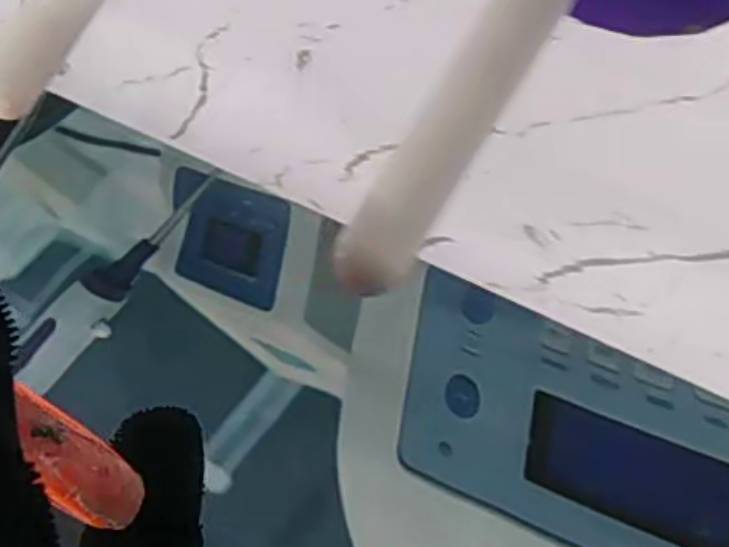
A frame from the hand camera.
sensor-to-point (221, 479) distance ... 53.3 cm
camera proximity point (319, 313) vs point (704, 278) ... point (704, 278)
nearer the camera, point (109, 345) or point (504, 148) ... point (504, 148)
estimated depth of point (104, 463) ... 12.1 cm
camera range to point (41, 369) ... 60.3 cm
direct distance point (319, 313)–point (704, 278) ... 35.9 cm
